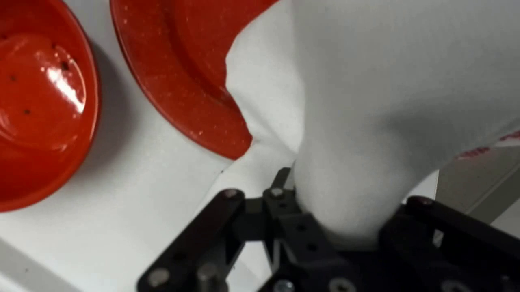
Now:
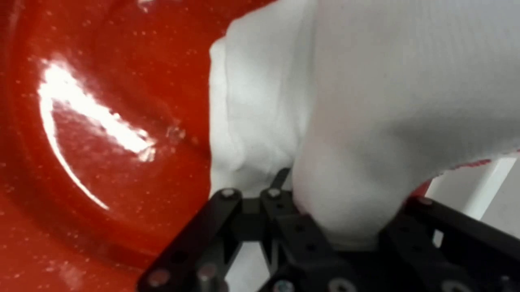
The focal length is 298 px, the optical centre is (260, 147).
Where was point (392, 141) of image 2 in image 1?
moved
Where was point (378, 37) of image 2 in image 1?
out of view
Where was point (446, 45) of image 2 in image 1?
out of view
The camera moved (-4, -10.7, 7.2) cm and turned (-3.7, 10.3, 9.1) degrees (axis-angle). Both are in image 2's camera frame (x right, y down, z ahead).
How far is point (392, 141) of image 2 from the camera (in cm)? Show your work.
In image 1: it moved, so can't triangulate
Depth ~ 9.4 cm
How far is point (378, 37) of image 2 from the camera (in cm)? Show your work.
In image 1: out of view, so can't triangulate
Depth ~ 9.6 cm
